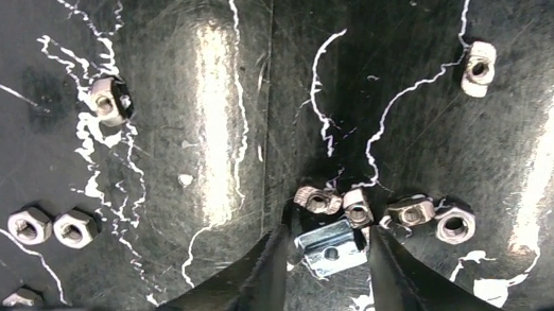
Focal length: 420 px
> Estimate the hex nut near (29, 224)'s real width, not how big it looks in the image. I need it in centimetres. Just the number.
1.6
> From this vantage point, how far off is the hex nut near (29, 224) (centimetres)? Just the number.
16.0
